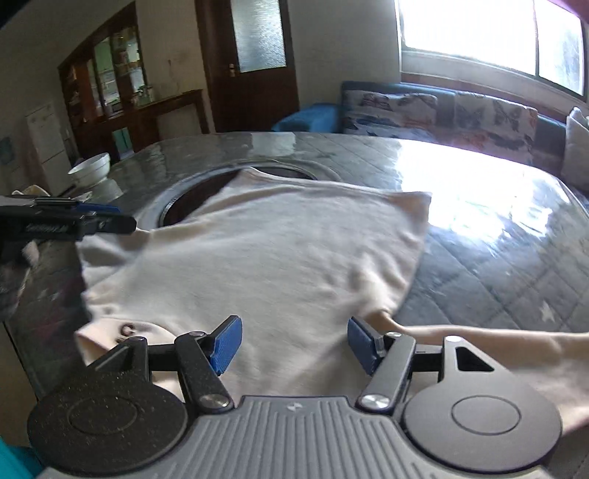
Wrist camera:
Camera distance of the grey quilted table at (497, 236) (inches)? 9.8 in or so.
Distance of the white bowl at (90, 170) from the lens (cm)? I'd say 52.2 cm.
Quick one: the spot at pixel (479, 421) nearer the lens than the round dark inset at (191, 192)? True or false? true
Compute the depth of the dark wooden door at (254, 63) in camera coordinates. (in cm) Its depth is about 202.6 cm.
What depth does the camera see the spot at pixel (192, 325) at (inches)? Somewhere near 7.7 in.
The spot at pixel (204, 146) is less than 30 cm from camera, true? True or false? false
